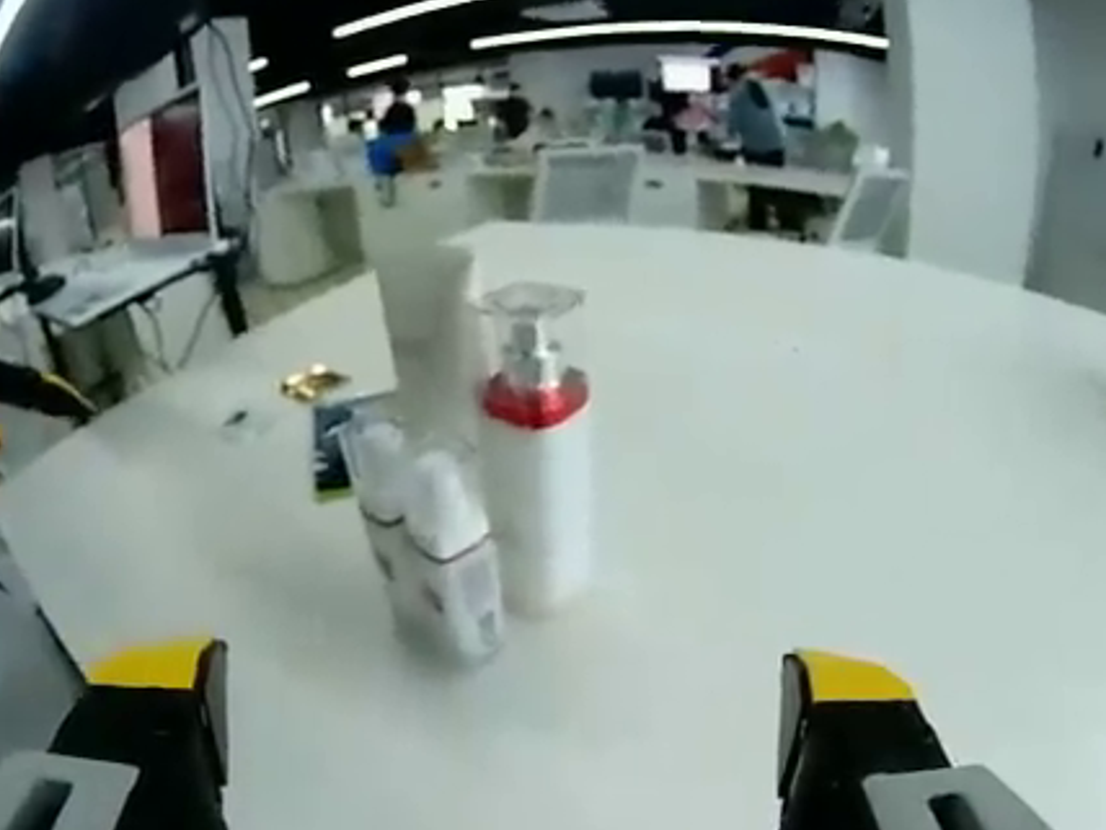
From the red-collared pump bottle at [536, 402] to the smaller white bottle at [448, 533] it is 0.062m.
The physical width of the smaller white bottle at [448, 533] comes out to 0.034m.
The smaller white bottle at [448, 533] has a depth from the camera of 0.202m.
